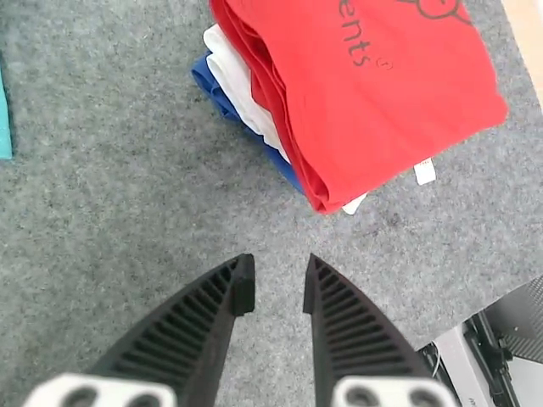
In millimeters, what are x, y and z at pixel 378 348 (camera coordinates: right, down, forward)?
(23, 34, 89)

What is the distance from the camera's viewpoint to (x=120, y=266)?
235 mm

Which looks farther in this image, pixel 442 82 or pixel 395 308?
pixel 395 308

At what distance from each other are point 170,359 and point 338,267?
0.689 ft

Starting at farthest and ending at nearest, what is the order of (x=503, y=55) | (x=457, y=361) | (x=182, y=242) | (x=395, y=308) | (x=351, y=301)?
(x=457, y=361)
(x=503, y=55)
(x=395, y=308)
(x=182, y=242)
(x=351, y=301)

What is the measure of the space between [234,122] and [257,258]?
9.6 cm

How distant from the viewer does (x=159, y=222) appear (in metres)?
0.245

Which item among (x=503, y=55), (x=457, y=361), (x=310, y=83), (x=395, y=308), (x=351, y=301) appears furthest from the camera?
(x=457, y=361)

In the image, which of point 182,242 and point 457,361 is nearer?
point 182,242

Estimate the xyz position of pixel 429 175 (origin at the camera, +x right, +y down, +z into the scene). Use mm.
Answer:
(96, -19, 246)

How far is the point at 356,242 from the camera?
0.951 feet

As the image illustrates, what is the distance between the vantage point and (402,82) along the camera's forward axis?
0.247 meters

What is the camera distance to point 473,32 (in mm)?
252

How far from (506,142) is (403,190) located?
11.9cm

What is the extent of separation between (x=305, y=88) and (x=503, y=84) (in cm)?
23.3

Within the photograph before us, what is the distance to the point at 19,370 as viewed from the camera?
21.0cm

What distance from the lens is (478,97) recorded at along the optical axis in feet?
0.837

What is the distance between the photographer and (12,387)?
8.19 inches

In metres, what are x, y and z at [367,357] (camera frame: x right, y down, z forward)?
(0.020, 0.035, 0.087)

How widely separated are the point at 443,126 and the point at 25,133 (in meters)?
0.258

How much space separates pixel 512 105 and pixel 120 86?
330 mm

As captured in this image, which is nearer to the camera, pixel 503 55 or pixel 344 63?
pixel 344 63

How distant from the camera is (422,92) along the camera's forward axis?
24.8 cm
